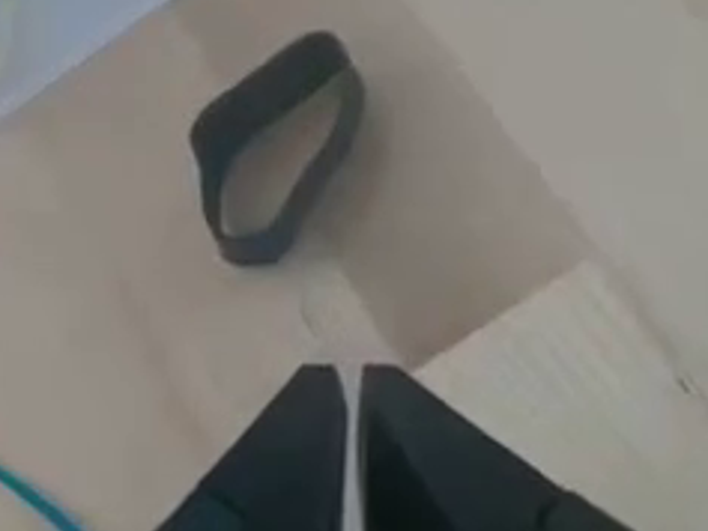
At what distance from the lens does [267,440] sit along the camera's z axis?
0.09 meters

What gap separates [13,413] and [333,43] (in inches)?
4.71

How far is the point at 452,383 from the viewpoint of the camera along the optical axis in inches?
8.18

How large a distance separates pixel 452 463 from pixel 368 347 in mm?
133

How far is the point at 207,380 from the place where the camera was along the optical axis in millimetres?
223

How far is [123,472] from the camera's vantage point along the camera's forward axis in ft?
0.73

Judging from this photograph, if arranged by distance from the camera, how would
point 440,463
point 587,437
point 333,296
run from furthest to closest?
point 333,296 > point 587,437 > point 440,463

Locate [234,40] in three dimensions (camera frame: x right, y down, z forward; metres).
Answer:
(-0.031, -0.057, 0.244)

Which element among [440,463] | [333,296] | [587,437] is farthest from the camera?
[333,296]

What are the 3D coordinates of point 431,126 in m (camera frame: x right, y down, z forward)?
(0.017, -0.032, 0.223)

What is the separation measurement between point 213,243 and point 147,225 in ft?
0.06

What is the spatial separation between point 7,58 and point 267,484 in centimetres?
19.5

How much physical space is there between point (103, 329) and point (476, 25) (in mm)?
115

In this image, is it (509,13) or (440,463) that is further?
(509,13)

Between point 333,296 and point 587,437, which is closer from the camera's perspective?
point 587,437

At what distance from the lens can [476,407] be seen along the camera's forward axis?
205 millimetres

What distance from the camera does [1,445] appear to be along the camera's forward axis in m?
0.23

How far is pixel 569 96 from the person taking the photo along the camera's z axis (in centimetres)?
21.7

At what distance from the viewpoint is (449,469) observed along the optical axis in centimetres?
8.1

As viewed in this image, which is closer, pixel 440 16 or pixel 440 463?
pixel 440 463

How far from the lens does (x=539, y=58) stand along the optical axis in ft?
0.72

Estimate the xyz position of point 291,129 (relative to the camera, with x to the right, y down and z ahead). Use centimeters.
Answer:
(-1.6, -3.3, 23.4)

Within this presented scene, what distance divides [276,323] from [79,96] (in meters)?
0.09
